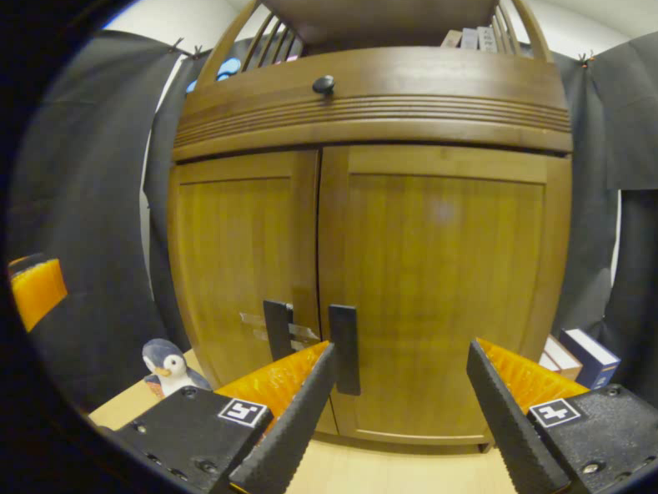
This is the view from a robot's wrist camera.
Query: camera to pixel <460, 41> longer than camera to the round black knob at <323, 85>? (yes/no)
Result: yes
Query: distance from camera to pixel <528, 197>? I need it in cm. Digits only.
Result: 20.5
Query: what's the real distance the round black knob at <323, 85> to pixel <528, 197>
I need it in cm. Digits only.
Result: 26.0
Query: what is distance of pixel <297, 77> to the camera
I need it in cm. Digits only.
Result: 27.9
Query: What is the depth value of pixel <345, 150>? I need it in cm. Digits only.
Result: 26.5
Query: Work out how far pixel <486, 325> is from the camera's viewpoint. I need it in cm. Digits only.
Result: 24.3
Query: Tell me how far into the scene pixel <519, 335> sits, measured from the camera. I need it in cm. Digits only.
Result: 23.1
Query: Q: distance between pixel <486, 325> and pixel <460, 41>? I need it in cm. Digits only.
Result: 68.7
